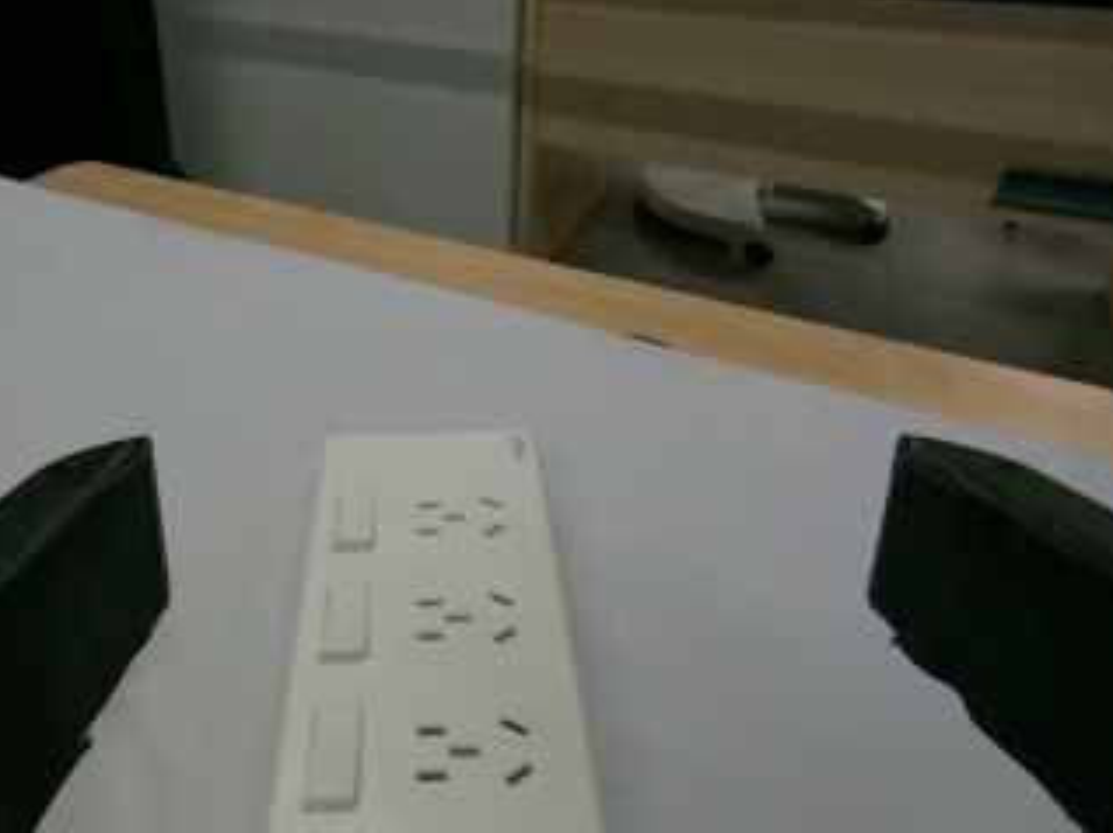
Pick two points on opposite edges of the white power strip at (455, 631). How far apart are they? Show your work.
Actual span ≈ 8.3 cm
Edges: (299, 631), (565, 631)
Span in the image = 565 - 299 = 266 px
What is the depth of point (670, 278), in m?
1.715
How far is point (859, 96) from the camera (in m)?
1.213
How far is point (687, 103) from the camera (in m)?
1.333
